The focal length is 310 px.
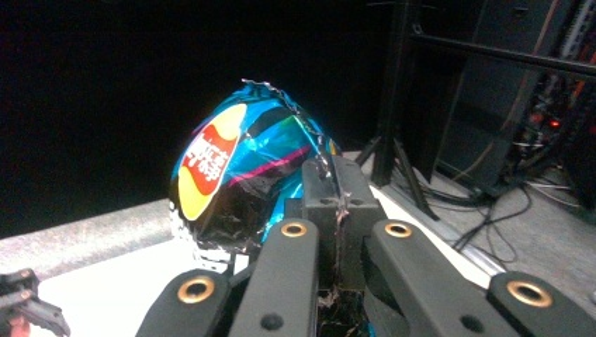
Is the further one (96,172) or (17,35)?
(96,172)

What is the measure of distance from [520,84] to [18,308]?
1.466 meters

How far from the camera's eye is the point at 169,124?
3.394 ft

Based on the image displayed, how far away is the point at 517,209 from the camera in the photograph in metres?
1.478

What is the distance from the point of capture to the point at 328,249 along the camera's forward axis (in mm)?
83

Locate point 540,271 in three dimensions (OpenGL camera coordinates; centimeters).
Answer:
(94.0, -40.1, -117.2)

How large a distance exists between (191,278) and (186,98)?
1.055 metres

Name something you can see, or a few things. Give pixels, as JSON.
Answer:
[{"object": "bag", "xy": [232, 169]}]

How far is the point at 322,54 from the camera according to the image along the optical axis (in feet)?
3.921

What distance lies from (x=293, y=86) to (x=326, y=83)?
15.9cm

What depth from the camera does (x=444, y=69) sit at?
4.047ft

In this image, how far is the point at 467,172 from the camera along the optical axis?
1.443 metres

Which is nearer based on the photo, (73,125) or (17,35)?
(17,35)

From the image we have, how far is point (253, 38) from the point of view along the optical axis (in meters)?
1.038

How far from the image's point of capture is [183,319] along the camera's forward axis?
51 millimetres

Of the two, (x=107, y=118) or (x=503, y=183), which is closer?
(x=107, y=118)

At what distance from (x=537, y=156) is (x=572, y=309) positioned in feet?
6.273

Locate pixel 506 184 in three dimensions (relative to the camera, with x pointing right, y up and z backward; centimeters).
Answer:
(102.0, -8.1, -147.9)
